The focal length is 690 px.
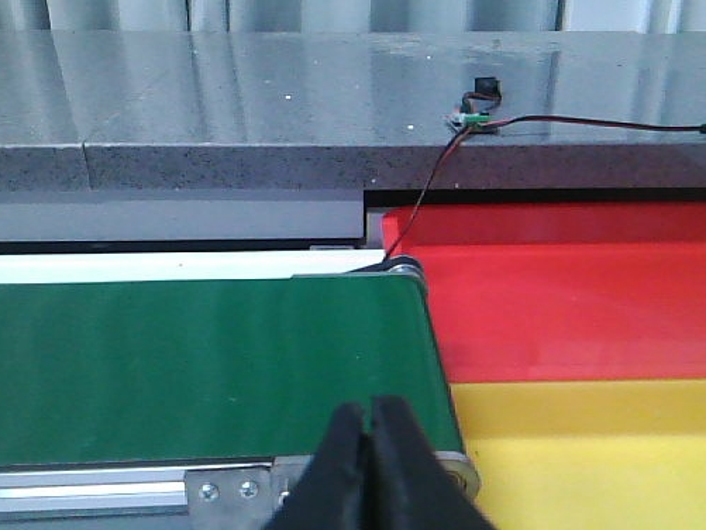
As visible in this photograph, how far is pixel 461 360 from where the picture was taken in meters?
0.452

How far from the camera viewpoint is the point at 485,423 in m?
0.377

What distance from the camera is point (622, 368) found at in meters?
0.441

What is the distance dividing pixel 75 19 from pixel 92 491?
1037 mm

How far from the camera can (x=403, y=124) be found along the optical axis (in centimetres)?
60.5

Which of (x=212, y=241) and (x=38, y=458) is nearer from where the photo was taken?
(x=38, y=458)

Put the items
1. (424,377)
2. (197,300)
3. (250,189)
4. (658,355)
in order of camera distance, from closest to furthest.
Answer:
(424,377) < (197,300) < (658,355) < (250,189)

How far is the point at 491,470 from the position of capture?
35.8cm

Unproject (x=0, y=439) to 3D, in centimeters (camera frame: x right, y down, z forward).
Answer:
(-14.2, 7.0, 28.4)

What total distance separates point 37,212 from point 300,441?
15.87 inches

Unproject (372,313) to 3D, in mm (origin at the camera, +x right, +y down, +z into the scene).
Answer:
(10, 26, 365)

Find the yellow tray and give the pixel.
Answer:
[650,495]

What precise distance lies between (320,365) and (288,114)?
1.184ft

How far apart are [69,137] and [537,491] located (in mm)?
444

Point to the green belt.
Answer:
[171,365]

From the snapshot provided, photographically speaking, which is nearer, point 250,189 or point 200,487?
point 200,487

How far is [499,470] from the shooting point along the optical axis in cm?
35.8

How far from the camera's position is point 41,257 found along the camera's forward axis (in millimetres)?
592

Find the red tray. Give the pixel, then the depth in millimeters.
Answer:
(593, 305), 514 millimeters

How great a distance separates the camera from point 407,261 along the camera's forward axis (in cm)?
42.0
